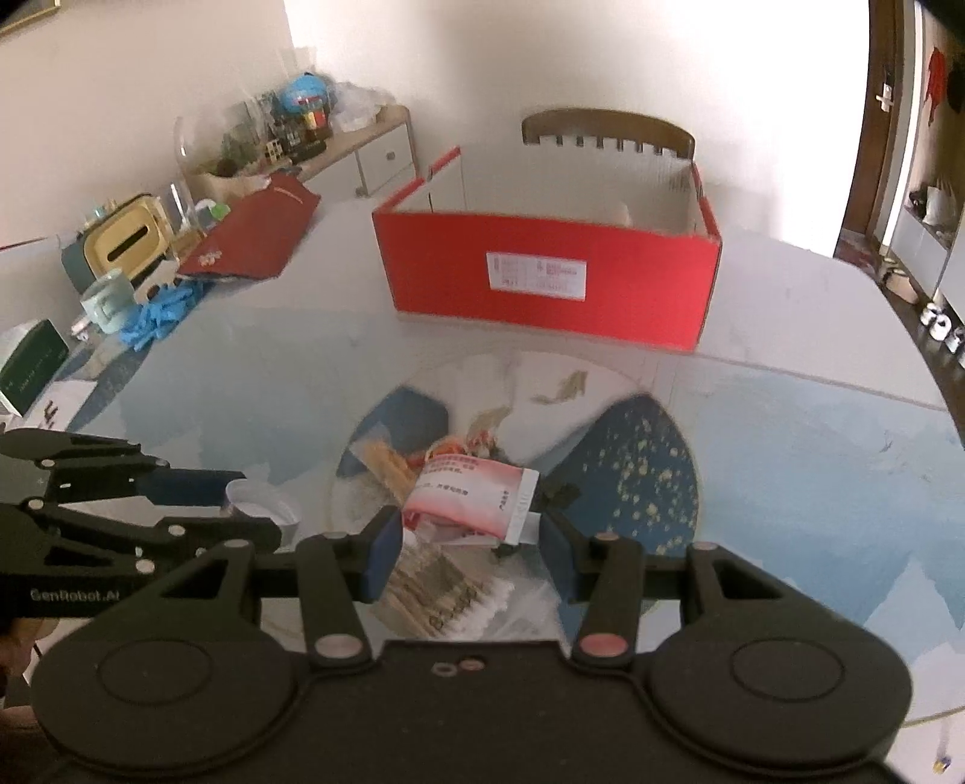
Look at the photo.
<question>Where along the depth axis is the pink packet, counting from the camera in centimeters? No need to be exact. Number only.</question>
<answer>14</answer>
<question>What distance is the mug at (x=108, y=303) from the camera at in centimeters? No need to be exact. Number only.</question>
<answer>47</answer>
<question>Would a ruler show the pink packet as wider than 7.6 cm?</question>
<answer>No.</answer>
